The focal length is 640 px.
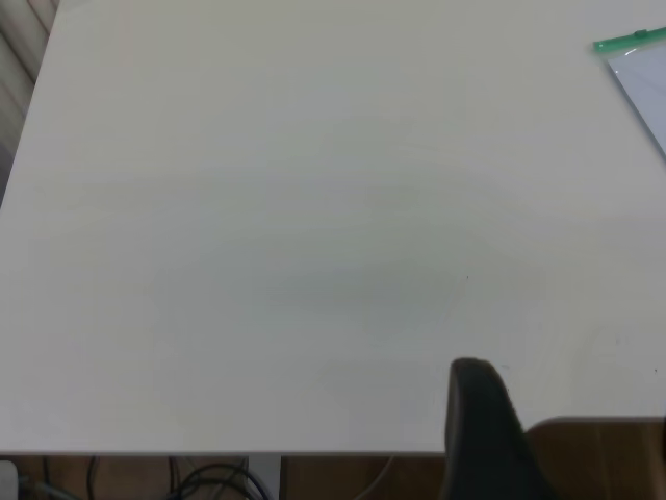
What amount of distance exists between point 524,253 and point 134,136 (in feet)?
1.170

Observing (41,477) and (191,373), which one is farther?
(41,477)

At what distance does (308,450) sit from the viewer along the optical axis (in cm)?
45.5

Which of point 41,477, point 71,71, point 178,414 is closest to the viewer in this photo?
point 178,414

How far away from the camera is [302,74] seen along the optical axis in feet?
1.972

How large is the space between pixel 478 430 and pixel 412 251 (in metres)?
0.424

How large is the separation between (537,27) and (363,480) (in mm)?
881

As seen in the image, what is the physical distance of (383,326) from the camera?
0.491 m

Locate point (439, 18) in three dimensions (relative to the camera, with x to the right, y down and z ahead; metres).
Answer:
(0.096, -0.232, 0.621)

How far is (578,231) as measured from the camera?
517 mm

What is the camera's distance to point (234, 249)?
52.6 cm

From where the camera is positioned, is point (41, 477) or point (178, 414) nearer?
point (178, 414)

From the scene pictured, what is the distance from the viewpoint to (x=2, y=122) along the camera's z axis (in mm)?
636

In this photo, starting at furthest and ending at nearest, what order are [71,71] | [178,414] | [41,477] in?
[41,477], [71,71], [178,414]

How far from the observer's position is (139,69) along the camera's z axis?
0.613 meters

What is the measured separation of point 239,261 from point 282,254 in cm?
3.5

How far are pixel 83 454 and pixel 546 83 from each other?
1.610 feet

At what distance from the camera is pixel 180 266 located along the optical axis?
20.56 inches

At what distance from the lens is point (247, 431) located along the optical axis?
1.517ft

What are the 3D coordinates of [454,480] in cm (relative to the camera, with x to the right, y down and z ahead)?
(1.5, 2.9, 8.4)

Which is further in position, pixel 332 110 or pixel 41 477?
pixel 41 477

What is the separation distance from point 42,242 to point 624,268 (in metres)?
0.473

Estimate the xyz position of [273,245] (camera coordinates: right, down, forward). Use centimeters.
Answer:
(-5.5, -1.0, 52.7)
